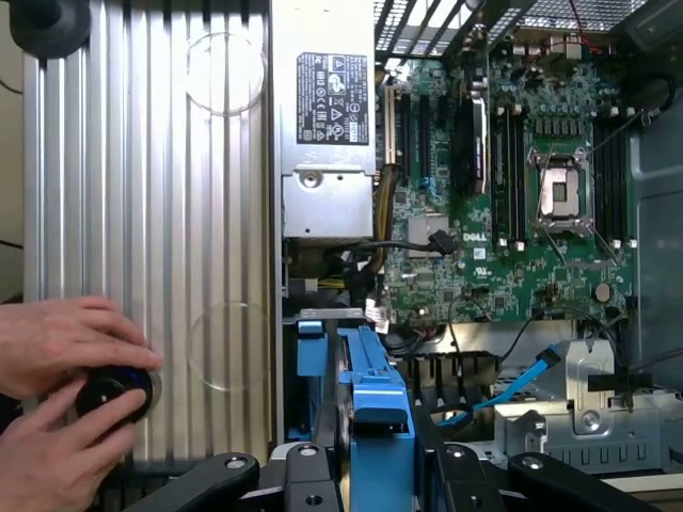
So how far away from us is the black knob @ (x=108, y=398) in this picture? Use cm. 38.1 centimeters
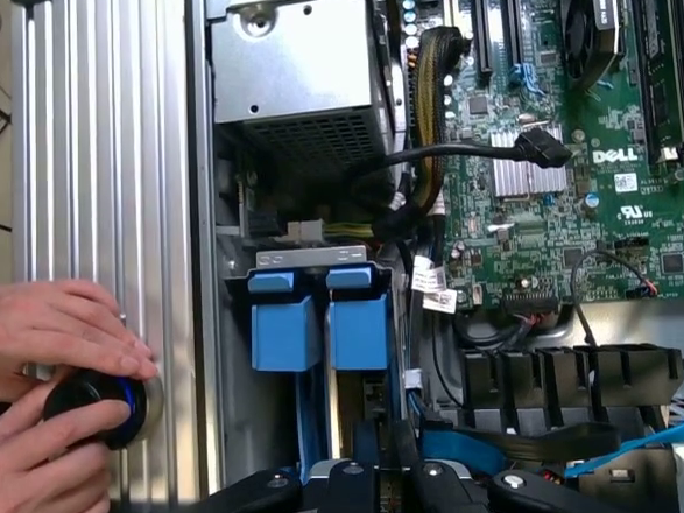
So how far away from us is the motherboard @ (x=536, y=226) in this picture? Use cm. 29.5 centimeters
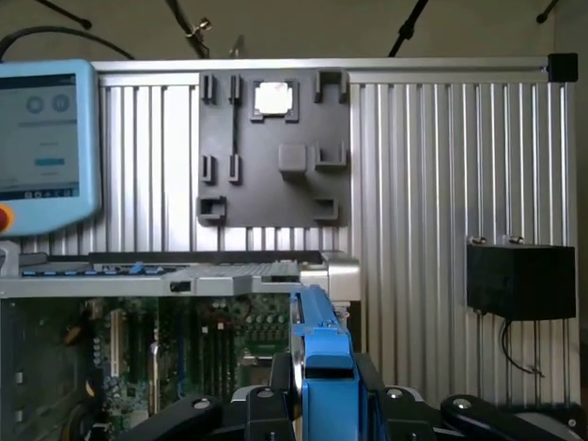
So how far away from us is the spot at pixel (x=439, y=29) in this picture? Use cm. 139.3 centimeters
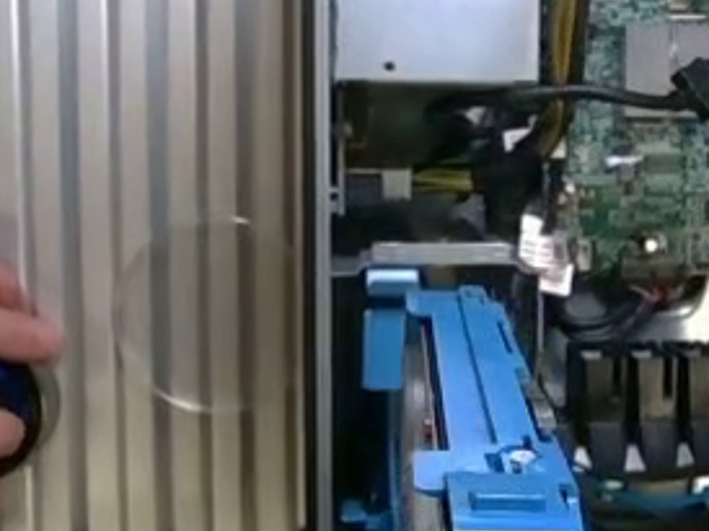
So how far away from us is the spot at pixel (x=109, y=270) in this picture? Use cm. 48.5 centimeters
